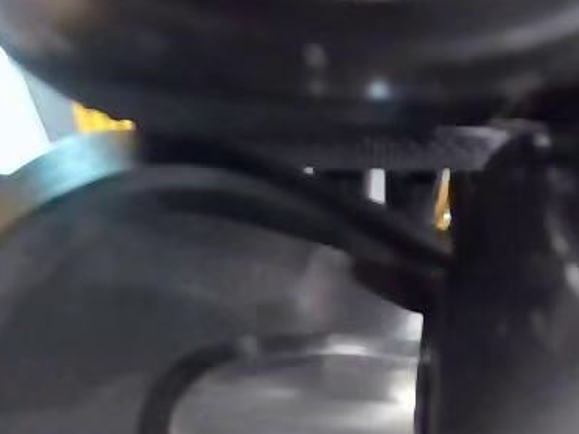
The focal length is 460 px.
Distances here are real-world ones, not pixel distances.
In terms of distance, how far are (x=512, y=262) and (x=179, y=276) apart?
0.197 ft

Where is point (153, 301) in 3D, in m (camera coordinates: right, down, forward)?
(-0.025, 0.016, 0.091)

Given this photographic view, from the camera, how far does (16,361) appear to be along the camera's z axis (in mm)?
90

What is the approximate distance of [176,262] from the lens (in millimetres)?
87

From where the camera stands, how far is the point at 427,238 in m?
0.078

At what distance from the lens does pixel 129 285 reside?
0.292ft

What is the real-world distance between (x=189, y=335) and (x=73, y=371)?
0.021m

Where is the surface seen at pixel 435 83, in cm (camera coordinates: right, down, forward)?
(1.6, -1.5, 5.1)

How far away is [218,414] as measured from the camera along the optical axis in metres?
0.106

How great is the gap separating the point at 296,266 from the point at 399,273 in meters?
0.020

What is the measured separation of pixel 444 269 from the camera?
0.236ft

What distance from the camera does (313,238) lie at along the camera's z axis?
82 mm

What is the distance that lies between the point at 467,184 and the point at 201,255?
0.159ft

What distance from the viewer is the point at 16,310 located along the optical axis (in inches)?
3.34

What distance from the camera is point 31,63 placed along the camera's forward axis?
0.062m

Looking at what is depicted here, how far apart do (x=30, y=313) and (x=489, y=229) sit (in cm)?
7.6

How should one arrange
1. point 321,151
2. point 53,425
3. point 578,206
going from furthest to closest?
point 53,425 → point 321,151 → point 578,206

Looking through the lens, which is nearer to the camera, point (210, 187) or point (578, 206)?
point (578, 206)

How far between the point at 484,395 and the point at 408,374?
4.2cm

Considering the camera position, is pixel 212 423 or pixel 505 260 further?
pixel 212 423

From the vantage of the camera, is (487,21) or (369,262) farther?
(369,262)

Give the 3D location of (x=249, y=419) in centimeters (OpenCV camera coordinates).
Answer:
(-0.9, 4.7, 10.7)

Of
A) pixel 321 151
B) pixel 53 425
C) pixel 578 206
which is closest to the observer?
pixel 578 206
